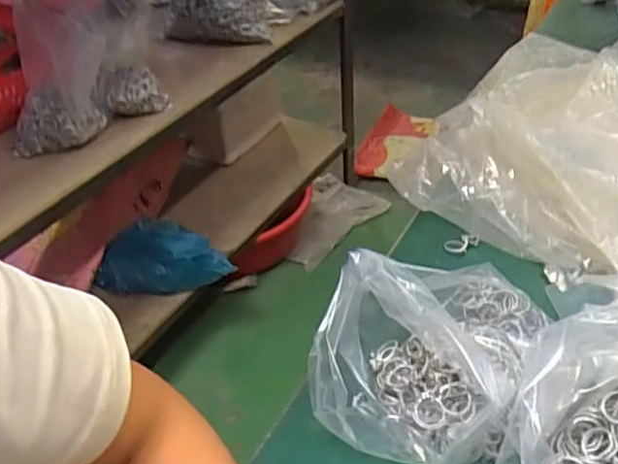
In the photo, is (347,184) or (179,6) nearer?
(179,6)

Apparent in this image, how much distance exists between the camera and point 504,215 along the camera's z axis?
0.56 metres

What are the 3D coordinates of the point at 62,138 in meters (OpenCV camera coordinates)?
(-0.392, -0.149, 0.954)

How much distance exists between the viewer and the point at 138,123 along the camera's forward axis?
1.00 m

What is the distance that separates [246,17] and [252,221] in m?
0.47

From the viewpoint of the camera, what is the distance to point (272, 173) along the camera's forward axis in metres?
1.53

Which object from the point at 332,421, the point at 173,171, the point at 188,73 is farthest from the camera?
the point at 173,171

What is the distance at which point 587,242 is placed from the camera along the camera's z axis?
0.54 m

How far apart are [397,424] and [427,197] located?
0.24 m

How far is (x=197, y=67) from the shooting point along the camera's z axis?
1.16 m

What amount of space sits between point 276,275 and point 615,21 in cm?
91.9

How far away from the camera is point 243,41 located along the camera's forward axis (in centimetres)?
123.0

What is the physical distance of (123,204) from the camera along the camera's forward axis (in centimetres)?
148.2

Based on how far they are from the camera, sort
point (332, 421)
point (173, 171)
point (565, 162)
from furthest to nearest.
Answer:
point (173, 171) → point (565, 162) → point (332, 421)

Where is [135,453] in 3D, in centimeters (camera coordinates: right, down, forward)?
(-9.2, 11.7, 31.5)

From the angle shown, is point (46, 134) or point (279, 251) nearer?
point (46, 134)

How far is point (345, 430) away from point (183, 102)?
3.111 ft

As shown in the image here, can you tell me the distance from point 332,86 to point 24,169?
4.175 feet

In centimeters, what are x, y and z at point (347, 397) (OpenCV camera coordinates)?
(2.8, 12.0, 44.1)

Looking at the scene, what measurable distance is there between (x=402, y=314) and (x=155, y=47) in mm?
1009

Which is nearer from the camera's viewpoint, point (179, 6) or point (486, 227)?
point (486, 227)

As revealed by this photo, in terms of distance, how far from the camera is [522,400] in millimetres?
343

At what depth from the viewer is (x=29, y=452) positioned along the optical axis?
9.50 inches
